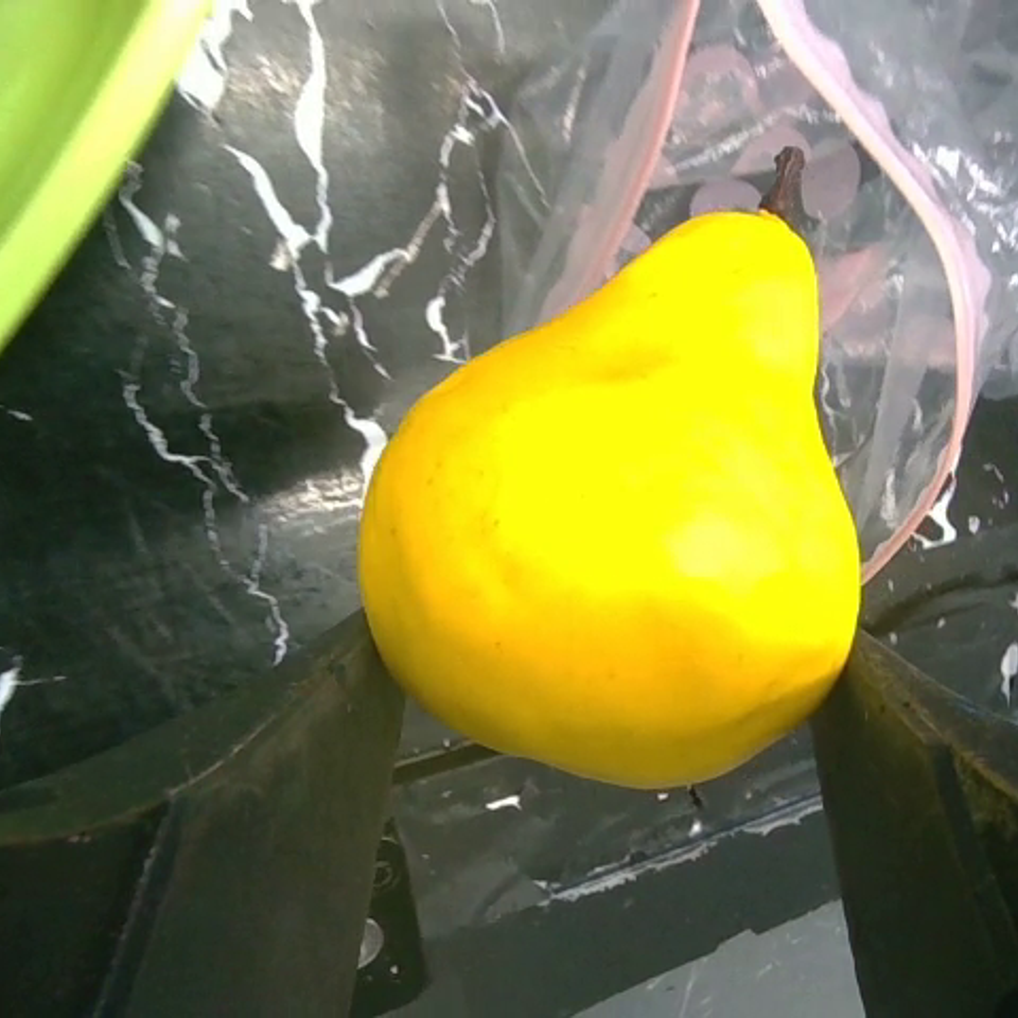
What depth does the camera see the yellow fake fruit located at column 613, row 552 at? Use mm. No need to be exact.
Answer:
Estimated at 107 mm.
how wide would u say the yellow fake fruit located at column 613, row 552 is
Use mm. No need to be exact.
Answer:
I'd say 63 mm.
